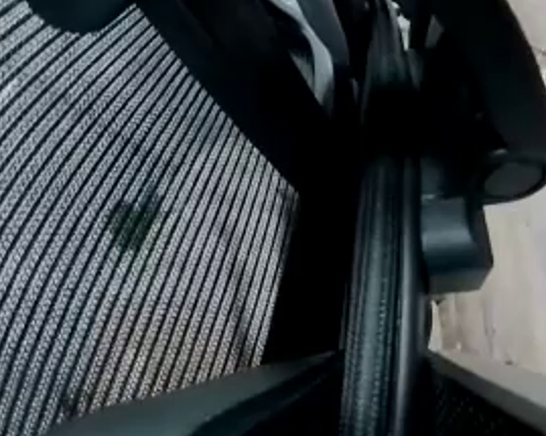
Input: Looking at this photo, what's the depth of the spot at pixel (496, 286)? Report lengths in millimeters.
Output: 714 mm
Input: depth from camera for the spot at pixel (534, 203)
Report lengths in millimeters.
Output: 688 mm
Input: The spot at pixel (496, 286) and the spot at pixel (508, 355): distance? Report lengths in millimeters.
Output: 206 mm
